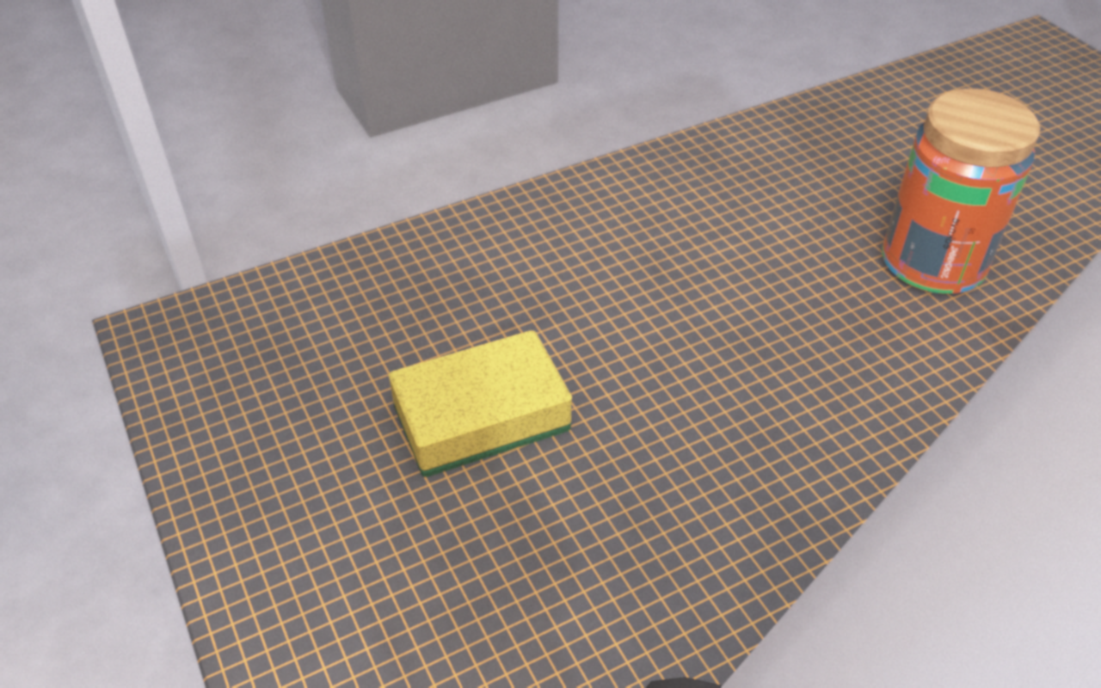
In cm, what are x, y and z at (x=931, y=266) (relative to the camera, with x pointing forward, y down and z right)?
(67.5, -5.0, 24.7)

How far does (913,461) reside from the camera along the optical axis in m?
0.60

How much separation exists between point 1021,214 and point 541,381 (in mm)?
395

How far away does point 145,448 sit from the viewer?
0.61 meters

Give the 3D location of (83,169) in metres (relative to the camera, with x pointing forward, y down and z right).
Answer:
(1.966, -0.329, -0.883)

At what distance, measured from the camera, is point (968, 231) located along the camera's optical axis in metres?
0.65

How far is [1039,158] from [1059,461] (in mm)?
776

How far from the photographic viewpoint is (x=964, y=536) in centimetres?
12.6

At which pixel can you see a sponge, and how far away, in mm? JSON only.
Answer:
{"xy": [480, 402], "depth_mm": 590}

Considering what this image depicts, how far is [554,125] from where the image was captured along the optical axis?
6.763 ft

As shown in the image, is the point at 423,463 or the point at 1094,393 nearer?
the point at 1094,393

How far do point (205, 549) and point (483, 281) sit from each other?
0.831ft

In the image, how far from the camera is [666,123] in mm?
2064

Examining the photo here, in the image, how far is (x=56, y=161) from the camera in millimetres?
1985

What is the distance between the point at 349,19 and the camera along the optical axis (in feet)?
6.09

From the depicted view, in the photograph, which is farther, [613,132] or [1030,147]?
[613,132]

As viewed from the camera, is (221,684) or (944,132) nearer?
(221,684)

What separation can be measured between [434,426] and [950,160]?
34.6 cm
